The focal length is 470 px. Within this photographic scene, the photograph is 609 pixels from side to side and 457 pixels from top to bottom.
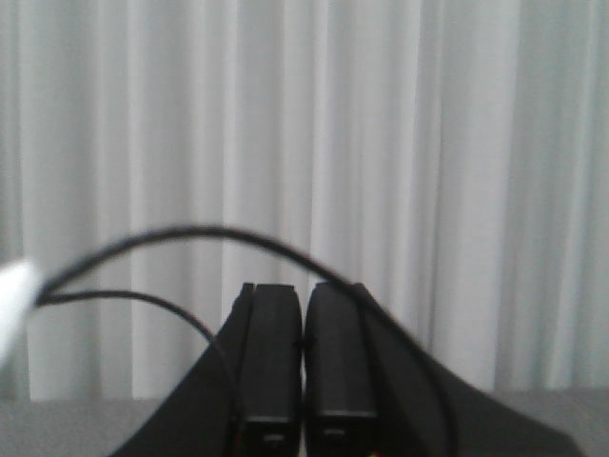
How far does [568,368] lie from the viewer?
2.493 feet

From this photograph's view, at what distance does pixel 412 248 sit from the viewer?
2.318ft

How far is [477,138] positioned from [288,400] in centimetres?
68.8

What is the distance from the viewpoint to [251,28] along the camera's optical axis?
670 mm

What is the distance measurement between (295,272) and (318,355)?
0.656 m

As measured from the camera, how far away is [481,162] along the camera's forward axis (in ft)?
2.305

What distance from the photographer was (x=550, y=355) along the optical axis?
75.6cm

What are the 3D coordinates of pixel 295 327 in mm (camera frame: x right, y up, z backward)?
(-2, -25, -98)

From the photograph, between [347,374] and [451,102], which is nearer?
[347,374]

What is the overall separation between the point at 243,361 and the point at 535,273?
766mm

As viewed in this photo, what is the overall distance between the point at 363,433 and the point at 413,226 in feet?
2.108

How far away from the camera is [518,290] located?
0.753m

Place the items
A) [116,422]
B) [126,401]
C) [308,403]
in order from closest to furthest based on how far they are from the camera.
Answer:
[308,403]
[116,422]
[126,401]

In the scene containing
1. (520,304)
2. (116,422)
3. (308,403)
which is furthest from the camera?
(520,304)

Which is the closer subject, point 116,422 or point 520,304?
point 116,422

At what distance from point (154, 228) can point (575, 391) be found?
69.6 cm

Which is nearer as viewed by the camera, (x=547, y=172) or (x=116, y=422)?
(x=116, y=422)

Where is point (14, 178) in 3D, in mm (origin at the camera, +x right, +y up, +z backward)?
(-418, 41, -678)

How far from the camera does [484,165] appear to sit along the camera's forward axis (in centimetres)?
70.3

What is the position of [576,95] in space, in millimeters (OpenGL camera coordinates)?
(406, 167, -705)

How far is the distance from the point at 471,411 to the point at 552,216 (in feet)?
2.479

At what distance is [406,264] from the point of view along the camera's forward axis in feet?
2.309

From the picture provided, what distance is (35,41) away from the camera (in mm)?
654
